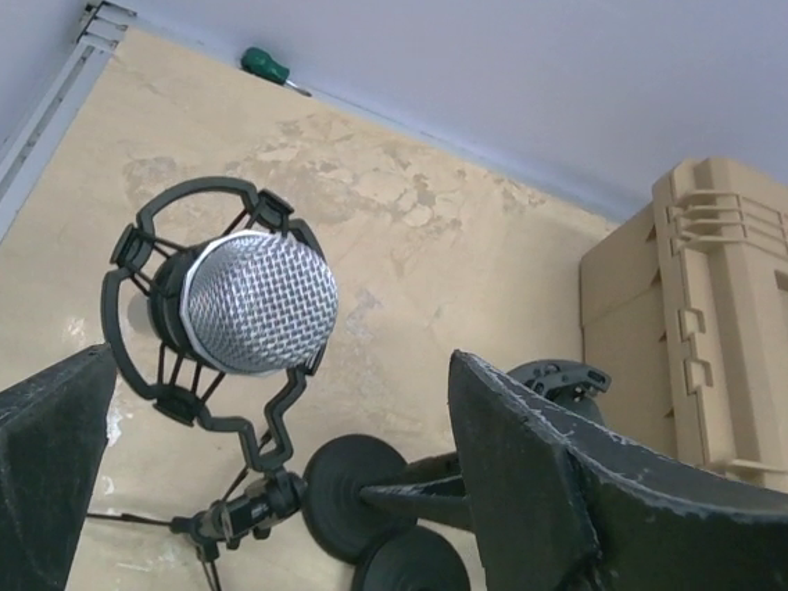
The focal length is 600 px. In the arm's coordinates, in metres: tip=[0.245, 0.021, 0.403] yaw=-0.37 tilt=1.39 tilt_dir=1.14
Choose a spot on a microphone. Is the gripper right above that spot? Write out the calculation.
Microphone: pixel (258, 304)
Spot straight below the gripper: (152, 534)
Error right in the picture ≈ -0.001 m
Error up in the picture ≈ 0.027 m
Picture right, in the arm's axes = (cos(yaw), sin(yaw)) = (cos(-0.37), sin(-0.37)) = (0.932, -0.362)
Picture up, in the arm's axes = (-sin(yaw), cos(yaw)) = (0.362, 0.932)
Move = error right × picture right + error up × picture up = -0.001 × (0.932, -0.362) + 0.027 × (0.362, 0.932) = (0.009, 0.026) m
Goal = tip + move = (0.245, 0.021) + (0.009, 0.026) = (0.254, 0.047) m
Length of the move = √(0.009² + 0.026²) = 0.028 m
Lined up (within 0.02 m)? 0.028 ≥ 0.02, so no
